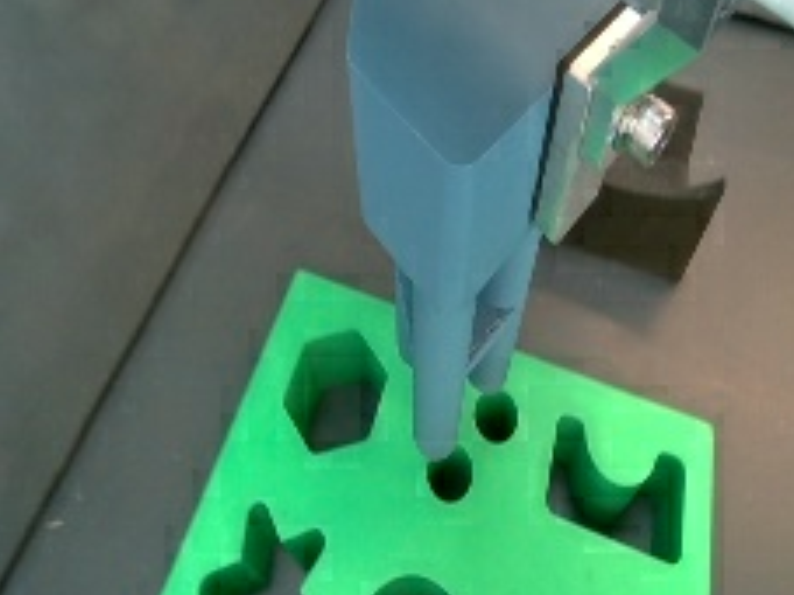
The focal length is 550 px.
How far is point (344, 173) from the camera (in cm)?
41.3
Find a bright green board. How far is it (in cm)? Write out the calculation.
Location: (372, 526)
Edges: (215, 469), (711, 469)
Apparent span = 711 - 215 = 496 px
Actual span: about 24.0 cm
Depth = focal length * actual span / apparent span = 550 * 24.0 / 496 = 26.6 cm
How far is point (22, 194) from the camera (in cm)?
31.5
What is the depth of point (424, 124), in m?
0.13
